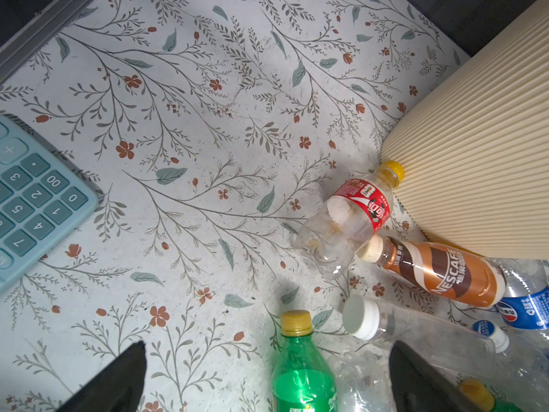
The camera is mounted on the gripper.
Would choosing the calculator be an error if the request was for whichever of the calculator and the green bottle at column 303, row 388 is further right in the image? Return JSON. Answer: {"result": "yes"}
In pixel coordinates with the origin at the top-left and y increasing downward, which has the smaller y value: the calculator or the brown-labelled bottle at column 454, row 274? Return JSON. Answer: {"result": "the calculator"}
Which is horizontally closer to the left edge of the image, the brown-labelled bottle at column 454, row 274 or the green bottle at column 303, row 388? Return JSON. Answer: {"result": "the green bottle"}
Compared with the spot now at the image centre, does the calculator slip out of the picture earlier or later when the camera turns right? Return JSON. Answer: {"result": "earlier"}
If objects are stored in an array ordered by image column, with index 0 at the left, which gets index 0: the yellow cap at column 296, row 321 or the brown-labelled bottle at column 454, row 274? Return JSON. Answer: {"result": "the yellow cap"}
